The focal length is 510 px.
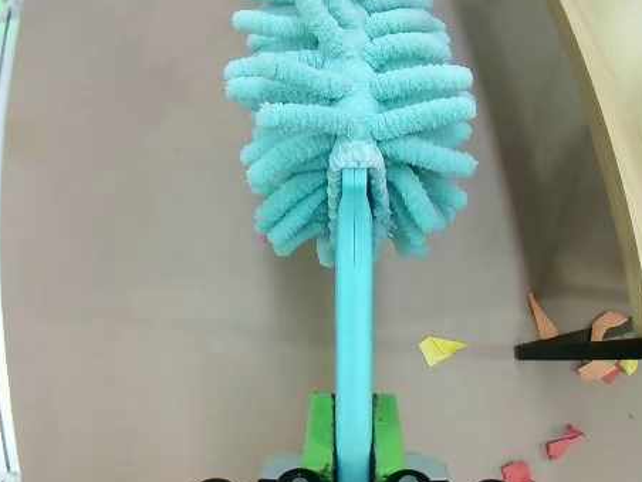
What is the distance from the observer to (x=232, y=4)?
41.2 cm

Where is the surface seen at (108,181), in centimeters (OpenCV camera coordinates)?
(-16.5, -4.8, 37.4)

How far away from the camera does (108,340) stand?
0.351 metres

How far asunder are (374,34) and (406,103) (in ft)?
0.075

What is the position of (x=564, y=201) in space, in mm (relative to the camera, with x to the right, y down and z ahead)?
(203, -35, 395)

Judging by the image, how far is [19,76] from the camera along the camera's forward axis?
38.9 cm

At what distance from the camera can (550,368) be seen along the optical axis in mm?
365

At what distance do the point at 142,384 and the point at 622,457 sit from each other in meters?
0.394

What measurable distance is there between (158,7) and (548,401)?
0.465 meters

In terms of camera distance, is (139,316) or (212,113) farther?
(212,113)

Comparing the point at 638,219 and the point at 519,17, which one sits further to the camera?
the point at 519,17

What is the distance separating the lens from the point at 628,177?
0.743 feet

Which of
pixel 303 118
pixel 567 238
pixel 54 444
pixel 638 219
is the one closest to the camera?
pixel 303 118

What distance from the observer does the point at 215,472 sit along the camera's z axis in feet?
1.105

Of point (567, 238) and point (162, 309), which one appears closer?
point (162, 309)

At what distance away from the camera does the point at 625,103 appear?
9.27 inches

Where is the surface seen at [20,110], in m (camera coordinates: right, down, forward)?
(-0.259, -0.117, 0.383)

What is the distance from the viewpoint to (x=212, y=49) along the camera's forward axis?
0.401 metres

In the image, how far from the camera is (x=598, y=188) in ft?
1.313

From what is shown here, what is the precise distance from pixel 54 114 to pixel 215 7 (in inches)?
6.48

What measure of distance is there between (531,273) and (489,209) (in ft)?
0.200

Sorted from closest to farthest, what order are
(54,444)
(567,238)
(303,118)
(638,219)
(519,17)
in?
1. (303,118)
2. (638,219)
3. (54,444)
4. (567,238)
5. (519,17)
